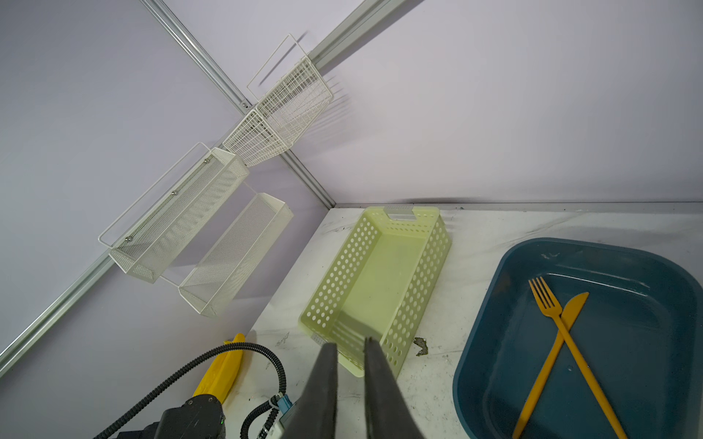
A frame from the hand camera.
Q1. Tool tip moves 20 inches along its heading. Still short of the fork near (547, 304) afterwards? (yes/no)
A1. No.

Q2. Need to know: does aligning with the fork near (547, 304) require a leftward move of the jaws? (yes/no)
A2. No.

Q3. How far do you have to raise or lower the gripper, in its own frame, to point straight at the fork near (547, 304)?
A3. Down: 6.3 inches.

